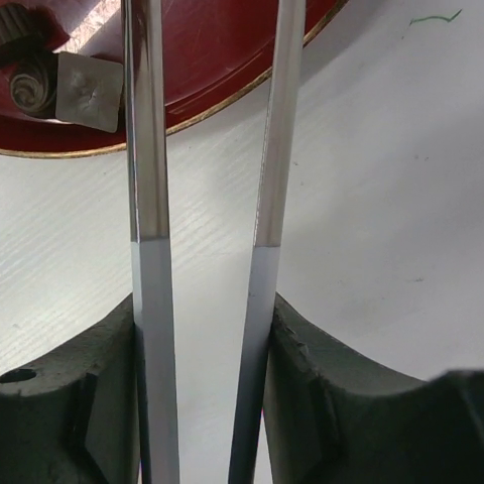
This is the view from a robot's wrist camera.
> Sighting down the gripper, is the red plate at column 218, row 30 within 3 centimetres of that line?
no
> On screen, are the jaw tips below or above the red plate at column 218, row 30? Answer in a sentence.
The jaw tips appear below the red plate at column 218, row 30 in the picture.
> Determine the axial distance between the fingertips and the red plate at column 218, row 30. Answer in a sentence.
Along the gripper's pointing direction, the red plate at column 218, row 30 lies ahead of the fingertips by 9.0 centimetres.
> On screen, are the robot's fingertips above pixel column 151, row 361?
Yes.
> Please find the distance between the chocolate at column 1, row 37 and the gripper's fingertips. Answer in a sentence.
Measured from the fingertips, the chocolate at column 1, row 37 is 12.4 centimetres away.
